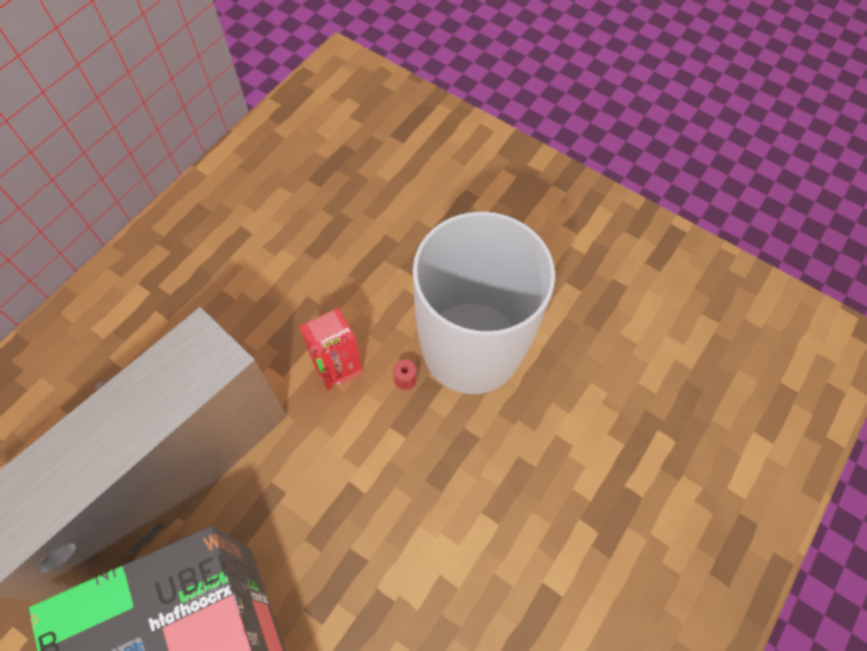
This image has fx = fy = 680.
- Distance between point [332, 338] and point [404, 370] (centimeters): 9 cm
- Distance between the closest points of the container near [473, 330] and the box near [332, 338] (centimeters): 5 cm
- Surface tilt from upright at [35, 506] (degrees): 90 degrees
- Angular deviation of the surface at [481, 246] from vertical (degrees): 1 degree
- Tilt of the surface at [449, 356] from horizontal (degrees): 88 degrees
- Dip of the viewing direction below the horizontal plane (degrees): 64 degrees
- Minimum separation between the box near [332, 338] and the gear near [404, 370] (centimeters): 3 cm
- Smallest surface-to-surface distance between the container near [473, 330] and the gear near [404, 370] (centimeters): 1 cm
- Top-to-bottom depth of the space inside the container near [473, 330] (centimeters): 14 cm
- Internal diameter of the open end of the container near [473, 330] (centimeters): 10 cm
